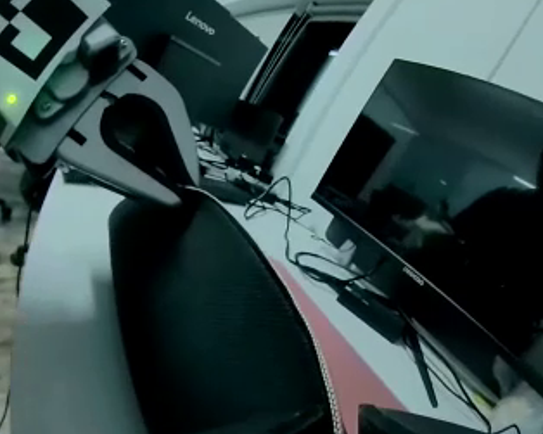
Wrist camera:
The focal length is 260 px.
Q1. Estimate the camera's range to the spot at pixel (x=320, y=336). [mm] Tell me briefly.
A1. Looks like 313 millimetres.

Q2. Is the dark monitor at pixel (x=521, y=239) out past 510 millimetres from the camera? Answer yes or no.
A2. no

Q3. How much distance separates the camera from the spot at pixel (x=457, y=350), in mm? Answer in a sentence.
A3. That's 354 millimetres.

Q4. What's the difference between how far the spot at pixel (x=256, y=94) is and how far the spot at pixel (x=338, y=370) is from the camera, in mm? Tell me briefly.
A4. Looks like 1488 millimetres.

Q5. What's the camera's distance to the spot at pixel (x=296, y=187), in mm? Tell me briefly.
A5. Estimated at 972 millimetres.

